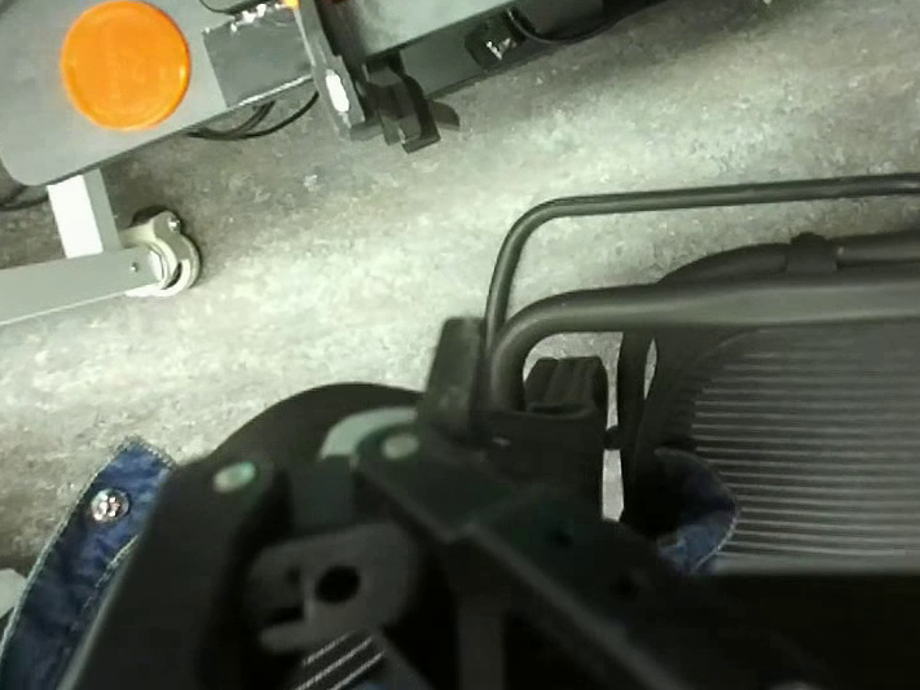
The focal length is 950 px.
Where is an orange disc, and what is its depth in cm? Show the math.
Location: (126, 66)
Edges: (126, 0), (126, 131)
Size in the image = 131 - 0 = 131 px
Physical size ≈ 6.8 cm
Depth = focal length × physical size / size in the image = 950 × 6.8 / 131 = 49.3 cm
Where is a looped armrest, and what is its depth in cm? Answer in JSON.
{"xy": [799, 302], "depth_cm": 54.3}
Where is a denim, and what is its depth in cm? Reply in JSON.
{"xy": [80, 548], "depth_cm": 50.6}
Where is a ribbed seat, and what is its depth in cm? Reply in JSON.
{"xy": [863, 443], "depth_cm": 80.3}
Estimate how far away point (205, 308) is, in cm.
130.9
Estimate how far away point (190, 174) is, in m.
1.301
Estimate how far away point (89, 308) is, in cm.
133.0
